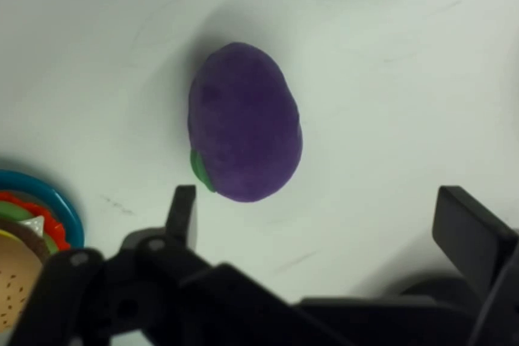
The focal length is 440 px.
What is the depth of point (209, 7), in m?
0.26
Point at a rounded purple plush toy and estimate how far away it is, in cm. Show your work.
Pixel: (244, 129)
Edge pixels: (237, 43), (250, 201)
Apparent size = √((250 - 237)² + (201 - 43)²) = 159 px
True size ≈ 8.5 cm
Depth = focal length · true size / apparent size = 440 · 8.5 / 159 = 23.5 cm
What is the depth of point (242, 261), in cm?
32.4
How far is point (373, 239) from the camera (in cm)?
32.9
